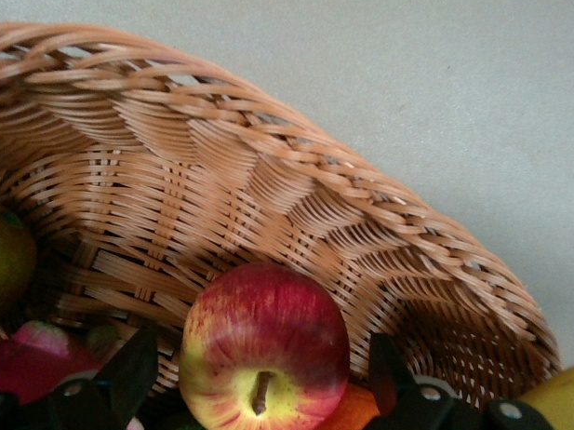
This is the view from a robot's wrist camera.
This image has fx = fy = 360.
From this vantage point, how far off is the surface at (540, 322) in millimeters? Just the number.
144
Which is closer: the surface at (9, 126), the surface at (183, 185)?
surface at (9, 126)
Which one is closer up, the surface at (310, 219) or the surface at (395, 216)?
surface at (395, 216)
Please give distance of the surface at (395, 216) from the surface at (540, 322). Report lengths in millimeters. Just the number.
79
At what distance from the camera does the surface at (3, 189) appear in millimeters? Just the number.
157
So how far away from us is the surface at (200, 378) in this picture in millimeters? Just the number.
132
